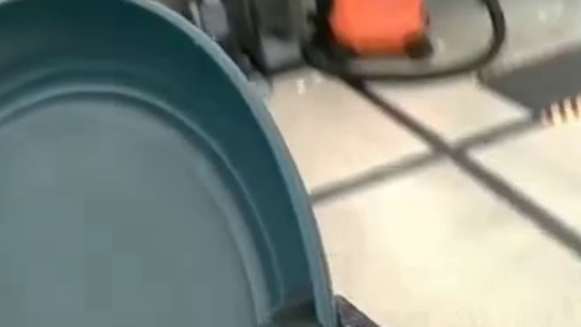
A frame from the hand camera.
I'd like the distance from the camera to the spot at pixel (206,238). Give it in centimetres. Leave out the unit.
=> 14.8
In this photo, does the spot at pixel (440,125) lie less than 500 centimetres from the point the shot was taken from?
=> yes
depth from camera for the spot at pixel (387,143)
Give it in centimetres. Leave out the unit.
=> 226.2
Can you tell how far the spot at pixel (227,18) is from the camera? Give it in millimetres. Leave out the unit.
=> 2703
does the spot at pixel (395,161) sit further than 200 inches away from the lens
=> no
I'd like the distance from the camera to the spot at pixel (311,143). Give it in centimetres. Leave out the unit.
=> 232.3
